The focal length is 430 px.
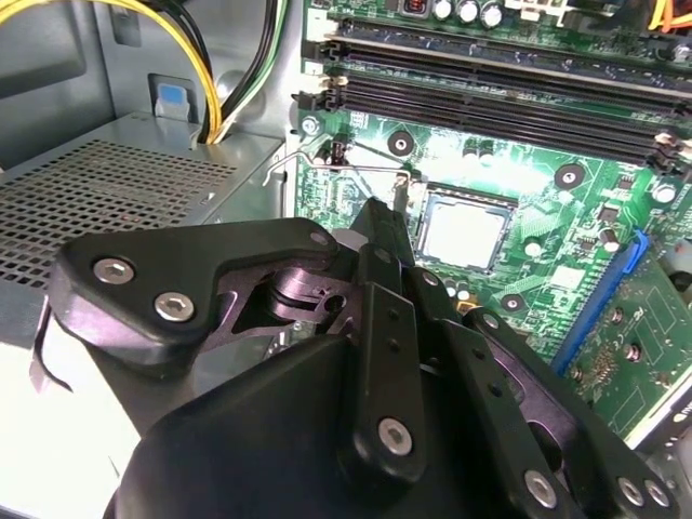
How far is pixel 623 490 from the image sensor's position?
0.078 metres

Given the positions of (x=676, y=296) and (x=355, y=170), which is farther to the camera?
(x=355, y=170)

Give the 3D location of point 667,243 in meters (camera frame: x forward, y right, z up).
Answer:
(0.190, 0.144, 0.006)

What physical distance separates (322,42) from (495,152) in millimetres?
87

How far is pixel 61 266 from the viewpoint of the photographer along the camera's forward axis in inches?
2.65

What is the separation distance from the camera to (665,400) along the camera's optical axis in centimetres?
15.3

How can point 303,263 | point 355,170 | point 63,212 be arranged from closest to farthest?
1. point 303,263
2. point 63,212
3. point 355,170

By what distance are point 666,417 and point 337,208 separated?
16.4 centimetres

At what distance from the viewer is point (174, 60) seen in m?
0.208

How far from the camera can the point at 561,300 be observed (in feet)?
0.730

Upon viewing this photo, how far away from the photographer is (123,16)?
200mm

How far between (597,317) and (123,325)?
0.215m

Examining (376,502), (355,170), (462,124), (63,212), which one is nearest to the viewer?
(376,502)

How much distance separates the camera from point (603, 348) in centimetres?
19.7

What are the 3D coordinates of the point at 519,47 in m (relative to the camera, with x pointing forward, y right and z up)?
(0.157, 0.064, 0.078)

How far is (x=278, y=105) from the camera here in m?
0.209

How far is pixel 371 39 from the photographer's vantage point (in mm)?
152

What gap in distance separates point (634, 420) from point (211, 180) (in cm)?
19.3

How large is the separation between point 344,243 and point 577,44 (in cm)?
11.8

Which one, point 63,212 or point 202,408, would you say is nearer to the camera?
point 202,408

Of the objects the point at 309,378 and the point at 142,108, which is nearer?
the point at 309,378

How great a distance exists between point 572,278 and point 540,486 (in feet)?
0.565

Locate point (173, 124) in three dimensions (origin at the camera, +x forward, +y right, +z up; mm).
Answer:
(219, -88, 68)
